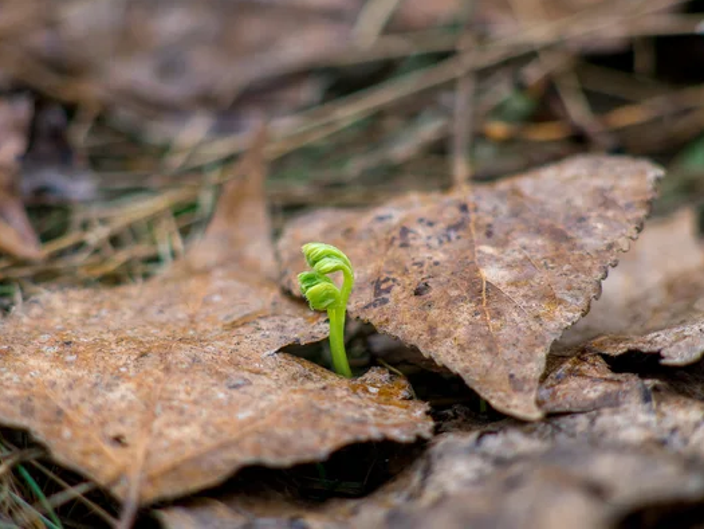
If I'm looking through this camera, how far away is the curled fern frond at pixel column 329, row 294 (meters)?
0.138
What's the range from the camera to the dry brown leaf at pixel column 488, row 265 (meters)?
0.147
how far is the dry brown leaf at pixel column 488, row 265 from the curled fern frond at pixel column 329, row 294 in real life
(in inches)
1.0
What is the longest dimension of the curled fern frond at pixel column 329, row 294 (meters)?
0.019
